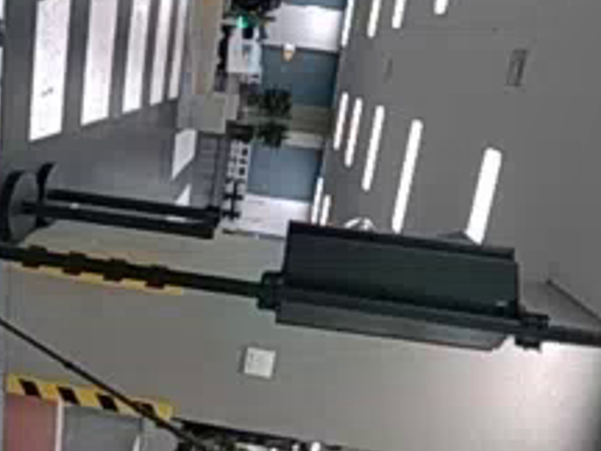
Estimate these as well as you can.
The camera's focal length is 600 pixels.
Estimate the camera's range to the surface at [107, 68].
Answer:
12.0 feet
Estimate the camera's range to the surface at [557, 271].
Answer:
11.5 feet
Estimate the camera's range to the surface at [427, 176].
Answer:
19.7 feet
